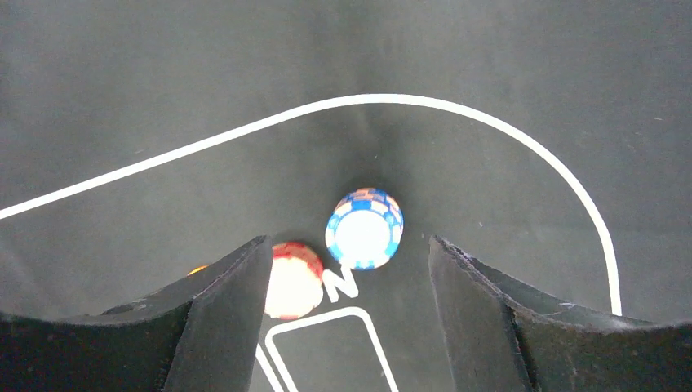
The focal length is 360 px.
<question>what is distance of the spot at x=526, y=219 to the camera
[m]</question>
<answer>About 0.202 m</answer>
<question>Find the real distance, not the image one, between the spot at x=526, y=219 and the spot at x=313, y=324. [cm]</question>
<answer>About 14.6 cm</answer>
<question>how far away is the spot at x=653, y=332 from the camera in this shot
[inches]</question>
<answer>About 1.6 in</answer>
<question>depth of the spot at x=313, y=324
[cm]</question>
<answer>About 23.0 cm</answer>
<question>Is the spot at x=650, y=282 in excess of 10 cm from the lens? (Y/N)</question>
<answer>Y</answer>
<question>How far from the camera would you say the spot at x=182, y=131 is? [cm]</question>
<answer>About 19.0 cm</answer>
